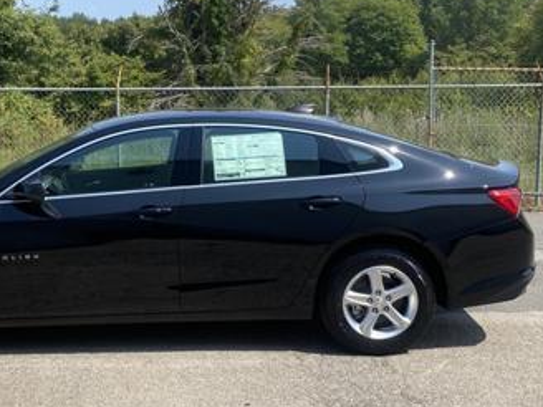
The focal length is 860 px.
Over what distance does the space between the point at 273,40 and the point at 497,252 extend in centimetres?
2145

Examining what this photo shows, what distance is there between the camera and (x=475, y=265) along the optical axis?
221 inches

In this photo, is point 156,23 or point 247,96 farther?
point 156,23

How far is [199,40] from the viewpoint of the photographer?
1003 inches

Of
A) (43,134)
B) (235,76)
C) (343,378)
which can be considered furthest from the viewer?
(235,76)

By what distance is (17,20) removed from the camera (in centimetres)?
1991

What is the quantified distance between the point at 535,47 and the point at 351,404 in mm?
51501

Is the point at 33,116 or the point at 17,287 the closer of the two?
the point at 17,287

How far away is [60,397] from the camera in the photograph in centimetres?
457

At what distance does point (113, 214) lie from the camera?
17.2ft

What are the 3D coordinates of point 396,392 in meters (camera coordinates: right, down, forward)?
(0.69, 1.05, 4.85)

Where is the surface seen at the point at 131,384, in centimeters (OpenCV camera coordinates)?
(-80, 103, 482)

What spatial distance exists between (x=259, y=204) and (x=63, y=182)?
49.1 inches

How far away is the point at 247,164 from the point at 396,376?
5.21ft

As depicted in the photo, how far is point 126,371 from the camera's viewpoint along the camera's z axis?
5.04 m

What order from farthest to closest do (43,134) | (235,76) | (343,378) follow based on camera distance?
(235,76) > (43,134) > (343,378)

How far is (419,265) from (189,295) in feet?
4.84

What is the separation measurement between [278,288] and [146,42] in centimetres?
2197

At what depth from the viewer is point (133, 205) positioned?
17.3ft

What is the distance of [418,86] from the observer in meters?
12.8

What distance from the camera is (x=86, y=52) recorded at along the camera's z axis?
1120 inches

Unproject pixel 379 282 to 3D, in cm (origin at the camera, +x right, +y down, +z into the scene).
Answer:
(67, 49, 549)
